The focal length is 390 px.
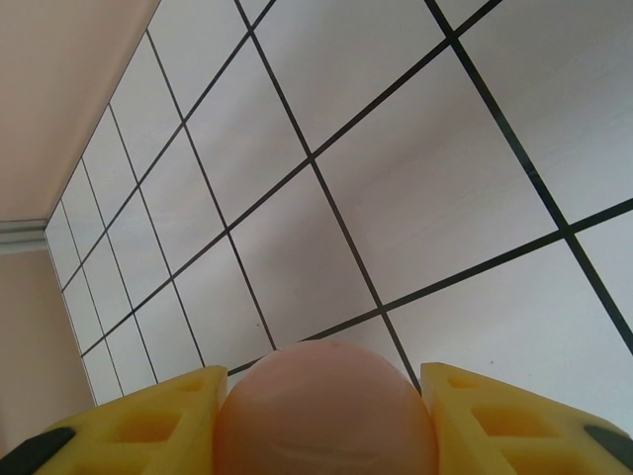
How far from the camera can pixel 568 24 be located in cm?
15.0

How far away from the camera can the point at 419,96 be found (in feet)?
0.629

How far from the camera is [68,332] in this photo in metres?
0.573

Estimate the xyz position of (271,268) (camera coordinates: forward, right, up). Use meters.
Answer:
(0.276, -0.031, -0.019)

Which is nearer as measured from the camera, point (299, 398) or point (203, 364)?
point (299, 398)

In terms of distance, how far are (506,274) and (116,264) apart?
410 millimetres

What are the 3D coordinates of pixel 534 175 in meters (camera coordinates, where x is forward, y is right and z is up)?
(0.164, 0.093, 0.028)

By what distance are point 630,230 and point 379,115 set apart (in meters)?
0.122

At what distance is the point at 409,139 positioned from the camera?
19.8 cm

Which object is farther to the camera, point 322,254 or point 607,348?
point 322,254

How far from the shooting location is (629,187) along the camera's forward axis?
14.5 cm

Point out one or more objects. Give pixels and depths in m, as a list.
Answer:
- pink case [327, 397]: 0.077 m

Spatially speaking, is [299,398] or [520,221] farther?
[520,221]

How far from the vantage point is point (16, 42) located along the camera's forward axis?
1.125 feet

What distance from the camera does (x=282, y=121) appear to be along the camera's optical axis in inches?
9.91

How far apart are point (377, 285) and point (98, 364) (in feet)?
1.501

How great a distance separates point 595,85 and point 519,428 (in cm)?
13.9

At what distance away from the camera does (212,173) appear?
1.004ft
